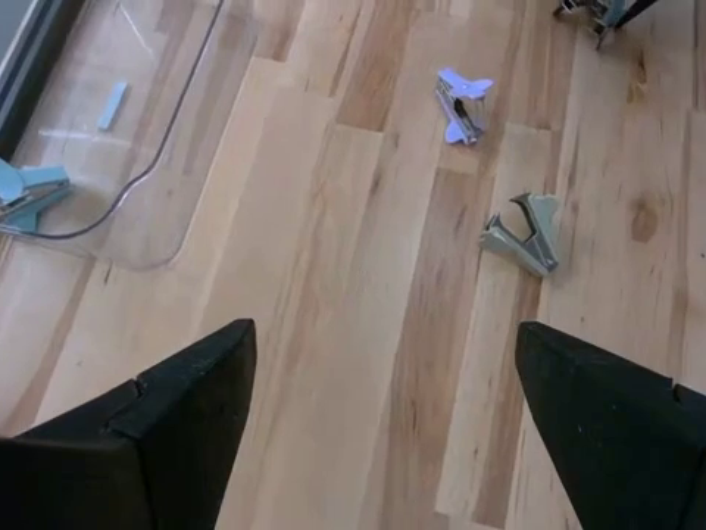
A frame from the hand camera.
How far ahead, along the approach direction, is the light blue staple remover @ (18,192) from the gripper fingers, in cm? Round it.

21 cm

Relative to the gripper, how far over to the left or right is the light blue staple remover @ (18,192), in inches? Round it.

9 in left

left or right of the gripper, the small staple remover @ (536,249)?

right

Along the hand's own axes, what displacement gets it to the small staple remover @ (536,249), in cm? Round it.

12 cm right, 4 cm down, 21 cm forward

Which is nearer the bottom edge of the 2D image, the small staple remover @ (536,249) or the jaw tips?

the jaw tips

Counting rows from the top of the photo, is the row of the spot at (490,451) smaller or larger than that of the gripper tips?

larger

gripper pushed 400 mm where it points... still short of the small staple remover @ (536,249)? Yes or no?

no

